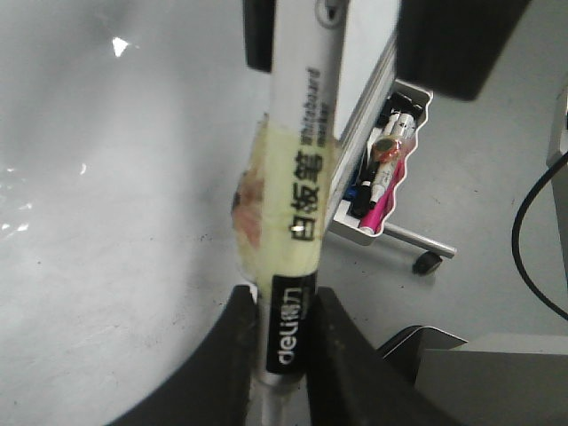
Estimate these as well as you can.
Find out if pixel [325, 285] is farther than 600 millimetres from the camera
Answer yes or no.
Yes.
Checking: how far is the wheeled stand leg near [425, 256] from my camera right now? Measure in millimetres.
The camera is 1105 millimetres from the wheeled stand leg near [425, 256].
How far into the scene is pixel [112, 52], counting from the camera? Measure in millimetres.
It's roughly 163 millimetres from the lens.
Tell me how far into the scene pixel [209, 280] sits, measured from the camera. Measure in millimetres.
192 millimetres or so.
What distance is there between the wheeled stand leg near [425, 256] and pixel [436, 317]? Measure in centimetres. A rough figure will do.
Looks like 15 centimetres.
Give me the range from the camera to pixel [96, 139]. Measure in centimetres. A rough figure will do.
16 centimetres, roughly.
